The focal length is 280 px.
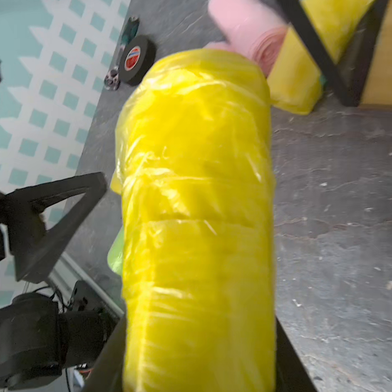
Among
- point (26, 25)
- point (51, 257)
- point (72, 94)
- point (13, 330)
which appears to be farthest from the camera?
point (72, 94)

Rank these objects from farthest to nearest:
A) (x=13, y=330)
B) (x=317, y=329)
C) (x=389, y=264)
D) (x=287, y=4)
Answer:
(x=13, y=330), (x=317, y=329), (x=389, y=264), (x=287, y=4)

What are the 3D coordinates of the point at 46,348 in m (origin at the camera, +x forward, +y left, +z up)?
(0.314, 0.162, -0.153)

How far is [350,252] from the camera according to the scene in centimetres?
24.0

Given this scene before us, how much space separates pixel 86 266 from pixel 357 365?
41.6cm

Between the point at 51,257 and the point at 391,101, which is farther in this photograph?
the point at 391,101

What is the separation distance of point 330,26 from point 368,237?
17.7 centimetres

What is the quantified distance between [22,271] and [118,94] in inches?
17.17

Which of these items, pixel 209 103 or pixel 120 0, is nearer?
pixel 209 103

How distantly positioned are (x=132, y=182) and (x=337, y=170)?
0.755 feet

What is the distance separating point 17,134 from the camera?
1.800 ft

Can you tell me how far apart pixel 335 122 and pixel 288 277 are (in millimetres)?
145

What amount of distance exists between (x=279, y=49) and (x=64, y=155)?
0.51 m

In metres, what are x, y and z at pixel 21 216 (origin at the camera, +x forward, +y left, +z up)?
(0.199, 0.124, -0.013)

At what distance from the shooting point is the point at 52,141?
0.60 metres

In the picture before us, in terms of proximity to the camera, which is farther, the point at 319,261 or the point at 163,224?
the point at 319,261

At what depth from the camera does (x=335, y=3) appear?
9.41 inches

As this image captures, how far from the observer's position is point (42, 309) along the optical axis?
0.34m

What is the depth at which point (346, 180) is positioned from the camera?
9.88 inches

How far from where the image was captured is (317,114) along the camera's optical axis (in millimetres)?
279

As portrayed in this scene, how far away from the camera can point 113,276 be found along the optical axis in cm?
43.9

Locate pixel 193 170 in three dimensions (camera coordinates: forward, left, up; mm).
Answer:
(76, 1, 7)

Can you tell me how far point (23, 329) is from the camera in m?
0.32
